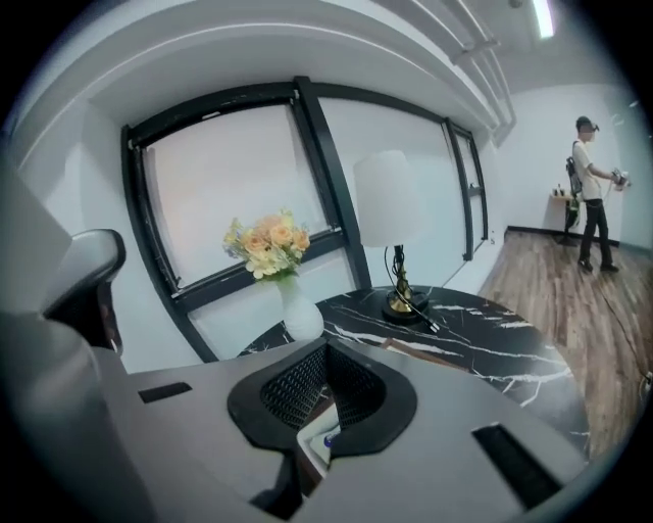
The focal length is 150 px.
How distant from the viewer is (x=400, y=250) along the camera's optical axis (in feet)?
1.114

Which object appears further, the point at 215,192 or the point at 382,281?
the point at 382,281

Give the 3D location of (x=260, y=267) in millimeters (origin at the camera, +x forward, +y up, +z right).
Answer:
(262, -8, -119)

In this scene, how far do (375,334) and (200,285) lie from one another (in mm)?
695

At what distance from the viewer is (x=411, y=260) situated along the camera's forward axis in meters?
1.078

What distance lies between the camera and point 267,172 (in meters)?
0.609

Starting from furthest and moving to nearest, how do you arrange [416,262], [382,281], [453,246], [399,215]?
[453,246], [416,262], [382,281], [399,215]

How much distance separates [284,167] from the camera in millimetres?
635

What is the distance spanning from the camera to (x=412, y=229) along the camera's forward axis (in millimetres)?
264

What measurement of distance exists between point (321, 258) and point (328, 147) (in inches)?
21.65

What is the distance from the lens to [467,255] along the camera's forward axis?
4.962ft

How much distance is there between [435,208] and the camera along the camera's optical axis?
3.734 ft

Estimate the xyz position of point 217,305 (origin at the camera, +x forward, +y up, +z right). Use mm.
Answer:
(623, -204, -518)

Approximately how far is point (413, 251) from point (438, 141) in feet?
3.986

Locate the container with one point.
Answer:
(414,349)

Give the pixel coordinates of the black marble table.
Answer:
(491, 336)

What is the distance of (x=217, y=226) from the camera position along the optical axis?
562 mm

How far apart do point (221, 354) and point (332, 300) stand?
680mm

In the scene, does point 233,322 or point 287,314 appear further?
point 233,322
